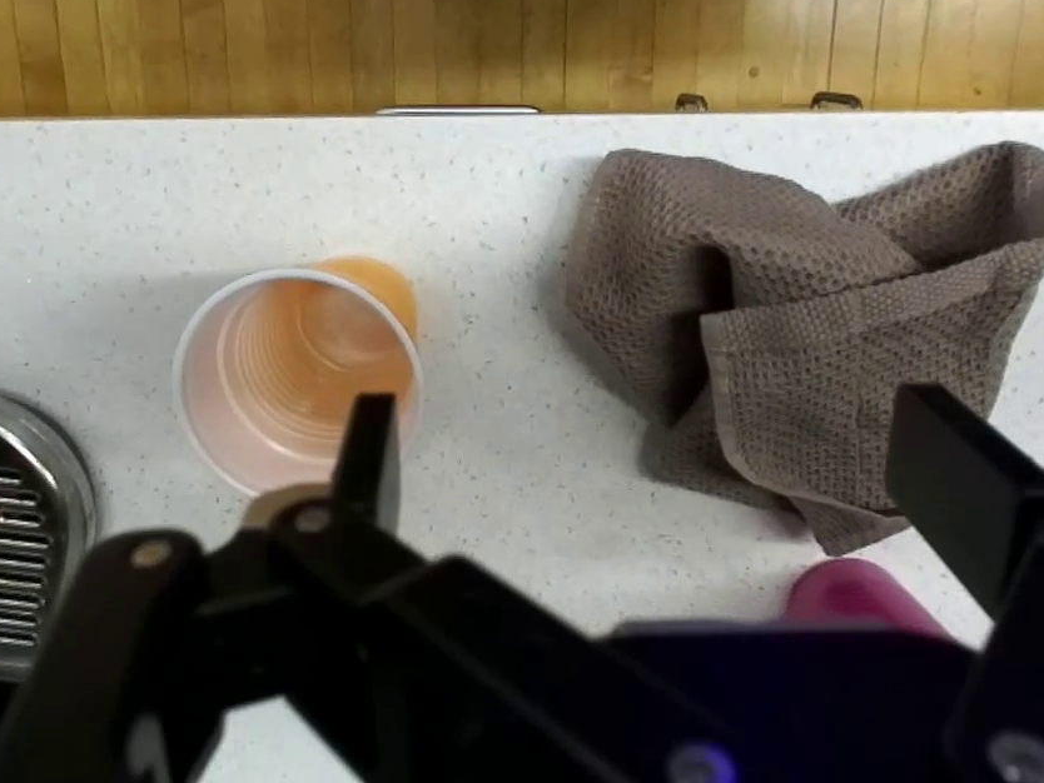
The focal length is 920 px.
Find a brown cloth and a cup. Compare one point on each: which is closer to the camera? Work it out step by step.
Brown cloth: at (767, 303), depth ≈ 36.4 cm
Cup: at (299, 334), depth ≈ 43.3 cm
Depths: 36.4 < 43.3
Closer: brown cloth
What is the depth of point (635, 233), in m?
0.377
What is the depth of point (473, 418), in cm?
45.5
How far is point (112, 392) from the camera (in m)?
0.456
